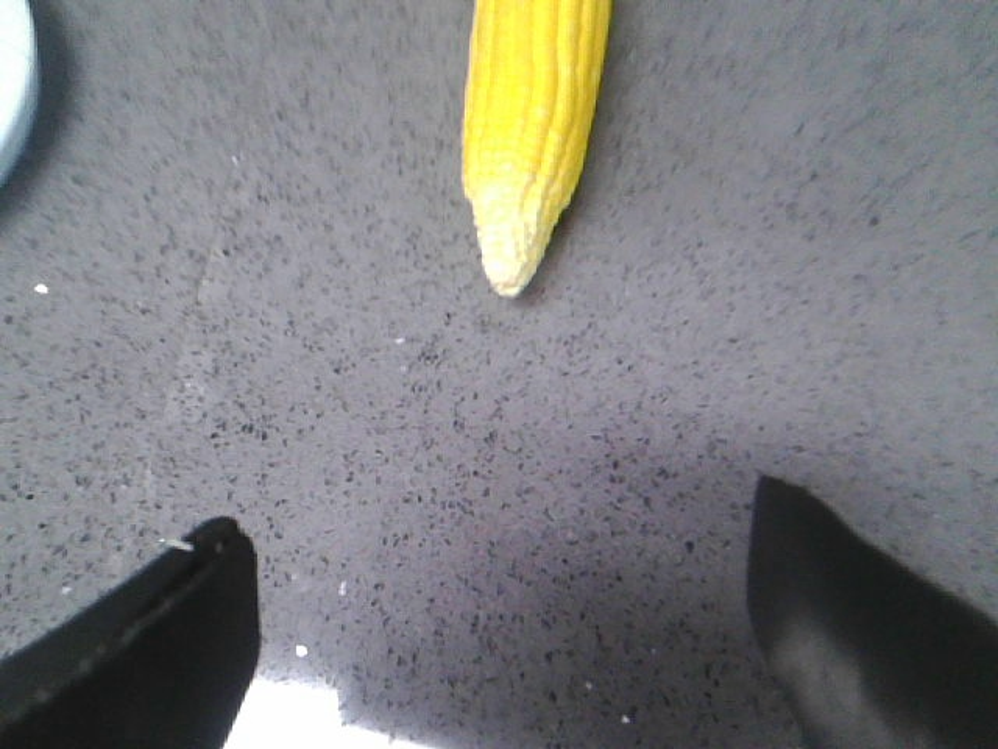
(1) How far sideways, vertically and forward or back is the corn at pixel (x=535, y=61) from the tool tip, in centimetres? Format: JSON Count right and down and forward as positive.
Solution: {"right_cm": 0.9, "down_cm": -7.3, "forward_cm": 17.2}
